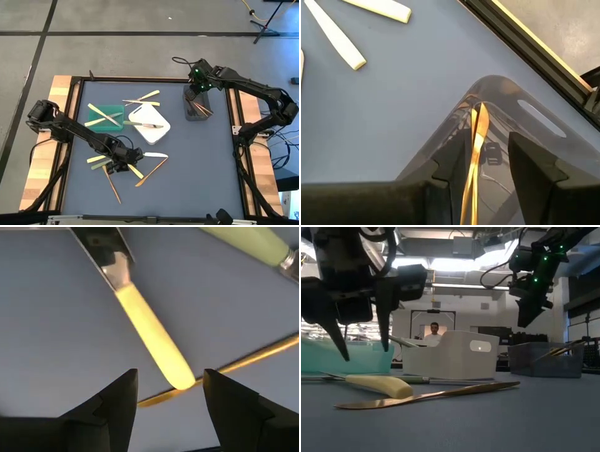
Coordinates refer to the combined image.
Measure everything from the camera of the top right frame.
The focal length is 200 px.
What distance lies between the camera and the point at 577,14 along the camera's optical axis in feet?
3.752

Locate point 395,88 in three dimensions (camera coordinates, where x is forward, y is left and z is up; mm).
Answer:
(261, 68, 30)

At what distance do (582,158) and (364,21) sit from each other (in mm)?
331

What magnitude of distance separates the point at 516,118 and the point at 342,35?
24.4cm

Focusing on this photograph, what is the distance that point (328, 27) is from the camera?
0.882 feet

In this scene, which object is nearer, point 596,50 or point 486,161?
point 486,161

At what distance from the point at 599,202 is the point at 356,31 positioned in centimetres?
30.4

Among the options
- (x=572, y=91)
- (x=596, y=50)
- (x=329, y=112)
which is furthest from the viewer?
(x=596, y=50)

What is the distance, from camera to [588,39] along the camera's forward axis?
1.128 m

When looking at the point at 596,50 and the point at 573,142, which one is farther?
the point at 596,50

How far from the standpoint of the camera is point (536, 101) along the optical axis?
251mm

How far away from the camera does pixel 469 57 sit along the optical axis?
0.857ft

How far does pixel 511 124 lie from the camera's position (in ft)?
0.801

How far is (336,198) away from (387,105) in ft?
0.759

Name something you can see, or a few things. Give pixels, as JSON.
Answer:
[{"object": "orange-brown utensil", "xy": [474, 155]}]

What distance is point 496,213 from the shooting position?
0.238m

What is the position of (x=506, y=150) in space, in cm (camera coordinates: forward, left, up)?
(24.4, -6.9, -4.7)

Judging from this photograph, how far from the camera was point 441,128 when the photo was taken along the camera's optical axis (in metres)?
0.253
